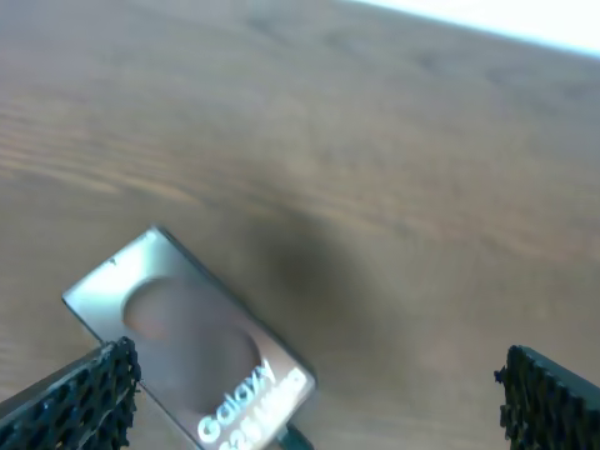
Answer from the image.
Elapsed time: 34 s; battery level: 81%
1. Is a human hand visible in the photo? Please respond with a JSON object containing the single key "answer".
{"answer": "no"}
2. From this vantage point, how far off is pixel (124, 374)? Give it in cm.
9.1
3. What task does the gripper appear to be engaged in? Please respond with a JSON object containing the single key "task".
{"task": "approaching a rectangular object on a wooden surface, possibly to pick it up"}
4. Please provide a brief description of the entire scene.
A silvery rectangular object with a dark rounded area and pale lettering, including the word "Galaxy", rests on a brown wood-grain surface. Two dark, textured gripper fingers enter from the lower left and lower right. A bright white area is visible at the upper right, and the picture is somewhat blurred.
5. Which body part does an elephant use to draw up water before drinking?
Its trunk
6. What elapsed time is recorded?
The recorded elapsed time is 34 seconds.
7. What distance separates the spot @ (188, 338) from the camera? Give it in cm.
26.9
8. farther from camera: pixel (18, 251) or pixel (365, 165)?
pixel (365, 165)
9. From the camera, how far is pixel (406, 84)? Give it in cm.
44.7
